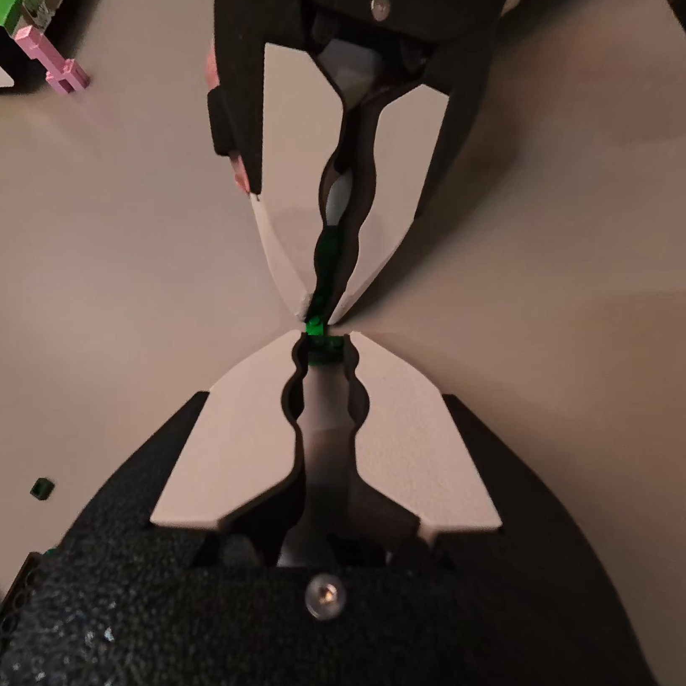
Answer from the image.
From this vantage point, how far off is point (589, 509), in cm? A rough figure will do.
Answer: Depth: 12 centimeters.
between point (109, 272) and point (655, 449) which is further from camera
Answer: Point (109, 272) is further.
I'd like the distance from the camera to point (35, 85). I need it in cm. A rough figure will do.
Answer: 30 centimeters from the camera.
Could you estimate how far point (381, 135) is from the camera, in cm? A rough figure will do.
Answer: Somewhere near 12 centimeters.
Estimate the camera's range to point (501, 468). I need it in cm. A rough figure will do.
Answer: I'd estimate 8 centimeters.
